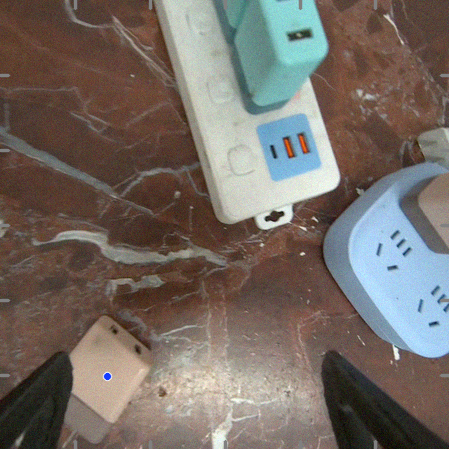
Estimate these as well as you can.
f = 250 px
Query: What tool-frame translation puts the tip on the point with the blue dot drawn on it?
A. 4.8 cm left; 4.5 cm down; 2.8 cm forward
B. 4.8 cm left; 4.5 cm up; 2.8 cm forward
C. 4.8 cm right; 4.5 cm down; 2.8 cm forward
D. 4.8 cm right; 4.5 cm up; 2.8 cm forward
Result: A
